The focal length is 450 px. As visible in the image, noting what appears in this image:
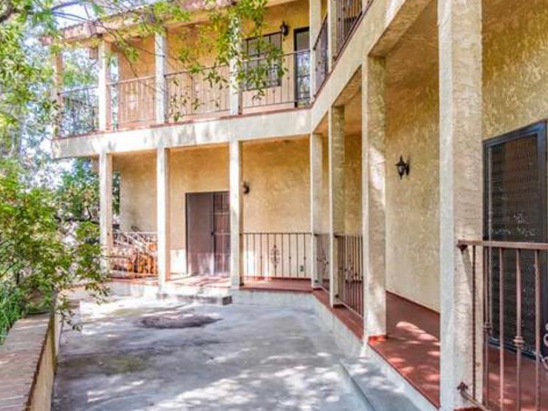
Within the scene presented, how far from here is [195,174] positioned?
38.9ft

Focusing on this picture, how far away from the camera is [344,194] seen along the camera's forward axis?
21.9 ft

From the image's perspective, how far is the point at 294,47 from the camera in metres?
10.4

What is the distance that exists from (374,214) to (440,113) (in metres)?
1.89

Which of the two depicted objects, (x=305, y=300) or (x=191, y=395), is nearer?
(x=191, y=395)

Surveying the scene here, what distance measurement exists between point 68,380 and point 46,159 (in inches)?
562

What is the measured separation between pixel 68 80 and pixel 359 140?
7943 mm

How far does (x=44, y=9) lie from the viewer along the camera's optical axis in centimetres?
463

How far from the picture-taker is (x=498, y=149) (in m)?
4.57

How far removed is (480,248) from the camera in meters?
2.91

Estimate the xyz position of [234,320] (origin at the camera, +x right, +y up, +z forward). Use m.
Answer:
(-0.67, -1.95, 7.83)

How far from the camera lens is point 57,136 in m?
12.2

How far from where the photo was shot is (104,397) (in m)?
4.48

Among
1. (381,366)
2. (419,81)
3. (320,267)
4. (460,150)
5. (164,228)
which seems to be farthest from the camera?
(164,228)

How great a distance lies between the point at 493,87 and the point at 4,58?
225 inches

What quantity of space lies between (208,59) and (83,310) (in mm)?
6503

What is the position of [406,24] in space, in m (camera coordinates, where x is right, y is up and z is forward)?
(1.15, 1.56, 3.83)

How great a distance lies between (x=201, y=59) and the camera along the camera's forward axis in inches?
446

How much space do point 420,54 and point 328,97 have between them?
212 cm

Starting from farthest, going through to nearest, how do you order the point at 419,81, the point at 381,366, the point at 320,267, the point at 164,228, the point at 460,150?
1. the point at 164,228
2. the point at 320,267
3. the point at 419,81
4. the point at 381,366
5. the point at 460,150

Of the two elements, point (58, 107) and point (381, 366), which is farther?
point (58, 107)

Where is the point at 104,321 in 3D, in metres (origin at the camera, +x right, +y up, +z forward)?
(-2.93, -2.00, 8.00)

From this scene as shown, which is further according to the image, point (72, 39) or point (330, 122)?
point (72, 39)
